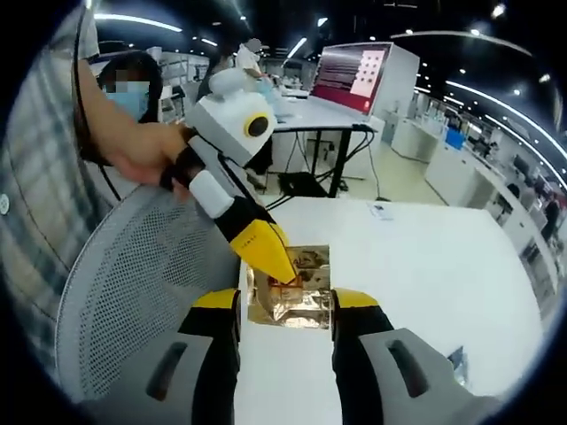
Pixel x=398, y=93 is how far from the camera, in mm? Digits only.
3052
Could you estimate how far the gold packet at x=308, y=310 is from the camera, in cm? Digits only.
11.6
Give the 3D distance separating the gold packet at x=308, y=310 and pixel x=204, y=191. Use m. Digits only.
0.108
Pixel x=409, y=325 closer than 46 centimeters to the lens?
yes
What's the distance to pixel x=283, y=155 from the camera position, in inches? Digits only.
70.9
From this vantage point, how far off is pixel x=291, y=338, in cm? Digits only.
20.6
